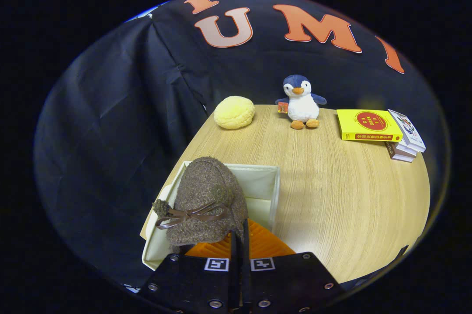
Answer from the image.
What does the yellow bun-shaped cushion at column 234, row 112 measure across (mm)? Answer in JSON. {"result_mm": 164}
